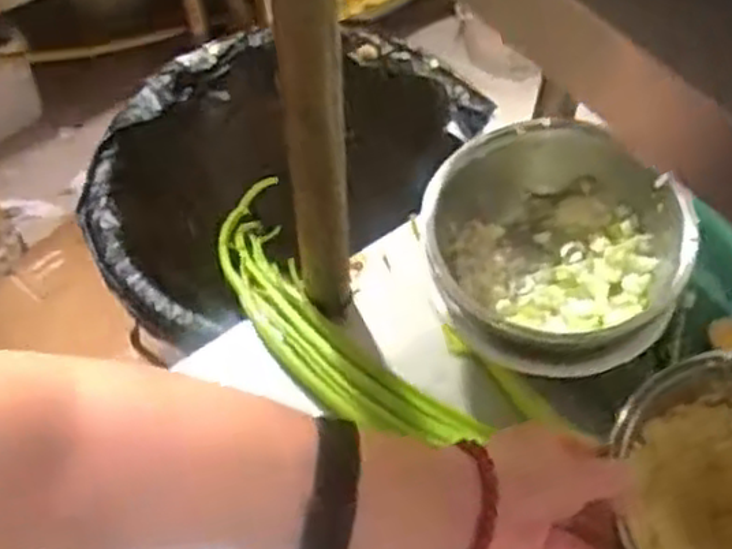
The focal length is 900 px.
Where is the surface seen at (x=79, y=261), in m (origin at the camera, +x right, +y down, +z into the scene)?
(-0.559, -0.024, 1.797)

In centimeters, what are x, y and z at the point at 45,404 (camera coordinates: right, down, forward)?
(-12.6, 5.1, 35.9)

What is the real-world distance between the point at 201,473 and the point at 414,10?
1749 mm

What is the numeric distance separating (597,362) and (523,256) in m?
0.120

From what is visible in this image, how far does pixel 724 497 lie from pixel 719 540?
0.027 metres

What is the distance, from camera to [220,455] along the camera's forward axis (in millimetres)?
404

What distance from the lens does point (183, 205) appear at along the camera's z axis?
4.189 feet

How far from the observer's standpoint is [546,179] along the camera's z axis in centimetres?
75.2

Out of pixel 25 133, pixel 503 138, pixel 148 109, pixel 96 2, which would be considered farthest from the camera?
pixel 25 133

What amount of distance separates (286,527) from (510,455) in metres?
0.131

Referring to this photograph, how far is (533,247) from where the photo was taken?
746 mm

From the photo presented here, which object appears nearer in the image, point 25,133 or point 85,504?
point 85,504

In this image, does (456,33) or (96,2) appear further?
(456,33)

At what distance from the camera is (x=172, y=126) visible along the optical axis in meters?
1.188

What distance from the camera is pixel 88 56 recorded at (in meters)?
1.825

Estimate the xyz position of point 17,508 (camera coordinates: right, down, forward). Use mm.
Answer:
(-139, 93, 363)

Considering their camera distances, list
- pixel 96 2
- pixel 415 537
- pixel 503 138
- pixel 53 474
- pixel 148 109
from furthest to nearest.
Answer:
pixel 96 2
pixel 148 109
pixel 503 138
pixel 415 537
pixel 53 474

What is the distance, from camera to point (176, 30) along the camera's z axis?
71.08 inches

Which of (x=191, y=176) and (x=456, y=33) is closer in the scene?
(x=191, y=176)

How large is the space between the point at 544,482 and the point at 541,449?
0.018 meters

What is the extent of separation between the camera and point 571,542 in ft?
1.661

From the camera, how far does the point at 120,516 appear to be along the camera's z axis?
39.7 cm

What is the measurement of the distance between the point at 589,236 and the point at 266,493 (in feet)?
1.307
